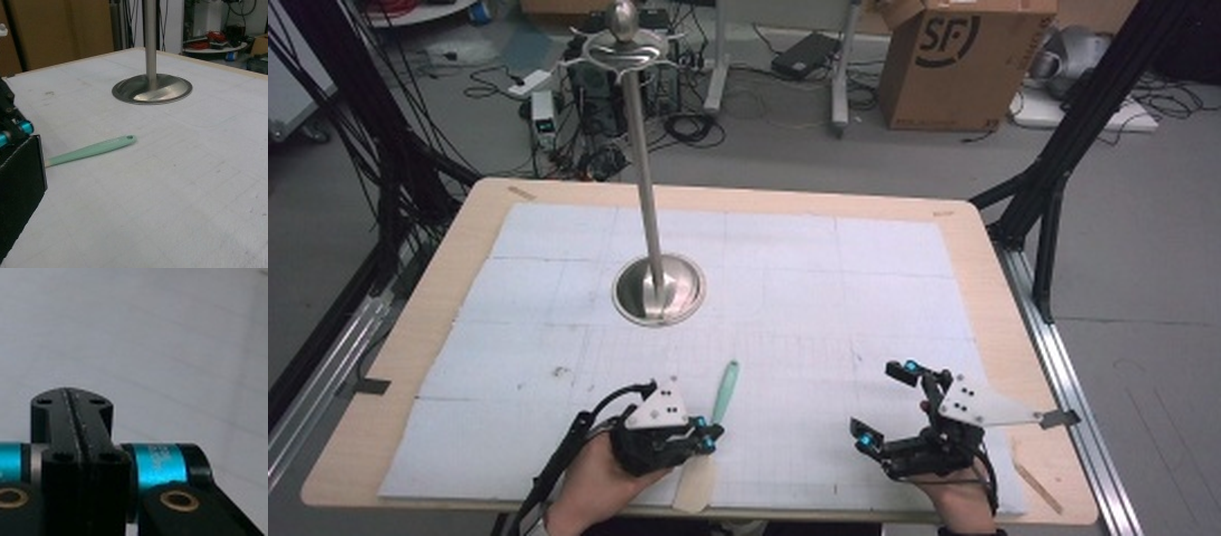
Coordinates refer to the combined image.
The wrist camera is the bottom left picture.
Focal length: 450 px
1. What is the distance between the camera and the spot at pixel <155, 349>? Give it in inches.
7.0 in.
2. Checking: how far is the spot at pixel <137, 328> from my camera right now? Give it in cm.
18.3 cm.
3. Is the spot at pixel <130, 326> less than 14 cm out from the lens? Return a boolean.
False
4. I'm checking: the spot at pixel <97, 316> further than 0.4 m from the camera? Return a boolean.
False
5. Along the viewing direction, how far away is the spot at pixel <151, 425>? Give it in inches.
6.1 in.
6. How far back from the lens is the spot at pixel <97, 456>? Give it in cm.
7.5 cm.
